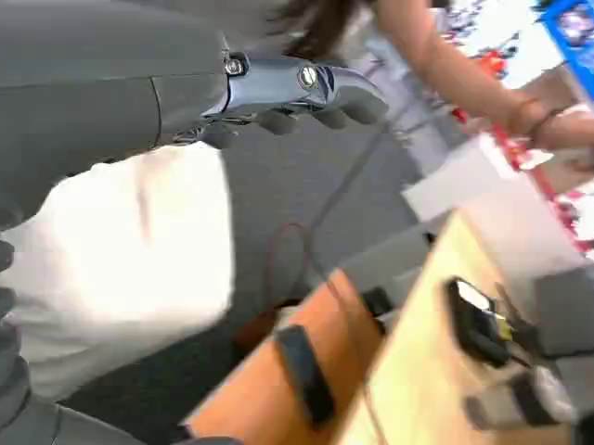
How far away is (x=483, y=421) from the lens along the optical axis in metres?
0.690

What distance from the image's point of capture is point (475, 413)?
0.701 meters

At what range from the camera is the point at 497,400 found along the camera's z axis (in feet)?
2.246

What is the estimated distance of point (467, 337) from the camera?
81.7cm

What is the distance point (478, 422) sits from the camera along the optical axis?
0.691m
